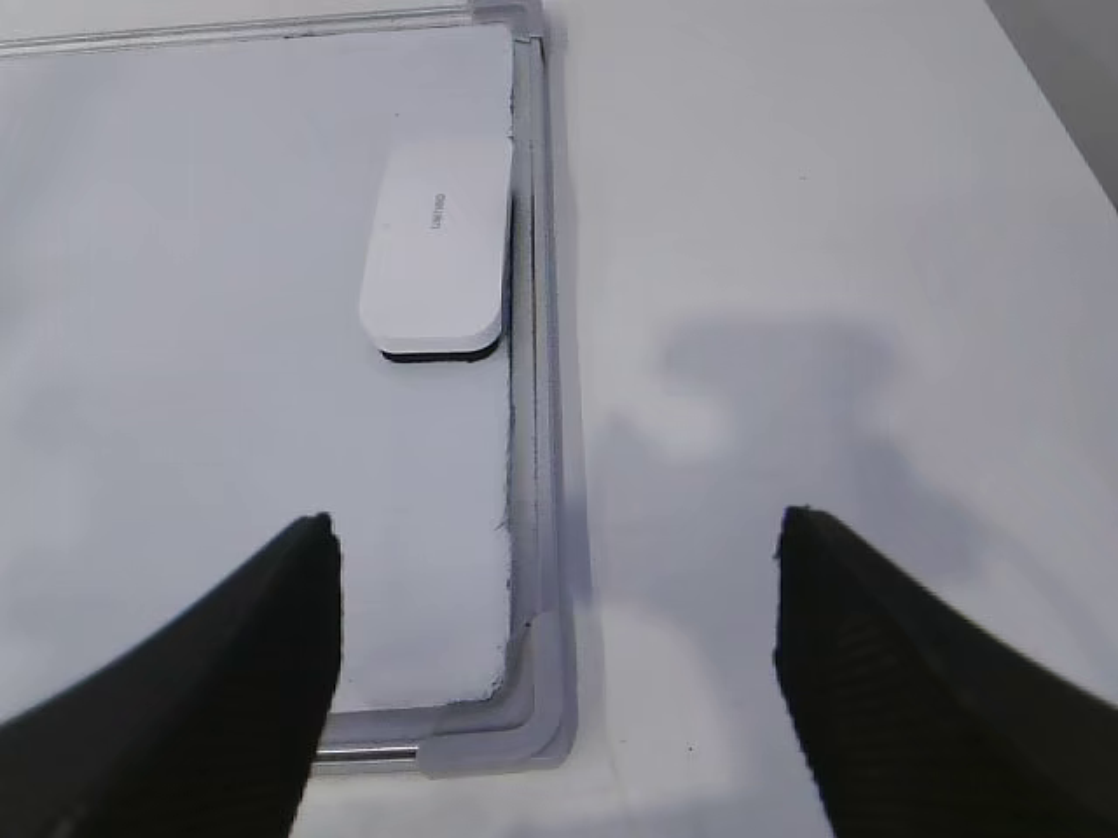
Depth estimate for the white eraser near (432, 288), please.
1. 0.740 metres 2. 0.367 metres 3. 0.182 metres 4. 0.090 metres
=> 2
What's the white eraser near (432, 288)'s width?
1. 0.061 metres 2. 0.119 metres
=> 1
